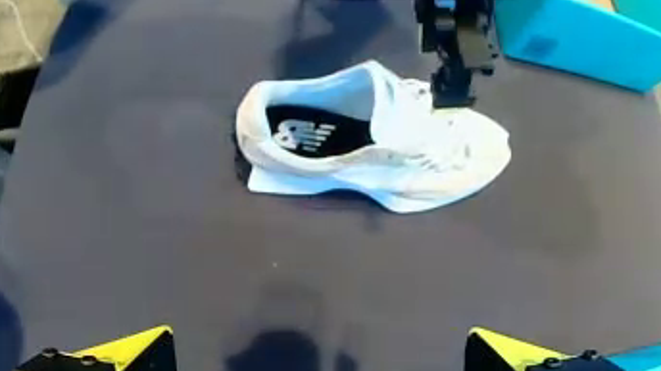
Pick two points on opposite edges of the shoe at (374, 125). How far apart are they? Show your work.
True size ≈ 12.7 cm
Opposite edges: (365, 195), (383, 66)
Size in pixels = √((383 - 365)² + (195 - 66)²) = 130 px
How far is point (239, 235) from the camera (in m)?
0.410
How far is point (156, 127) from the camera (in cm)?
43.7
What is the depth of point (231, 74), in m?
0.463
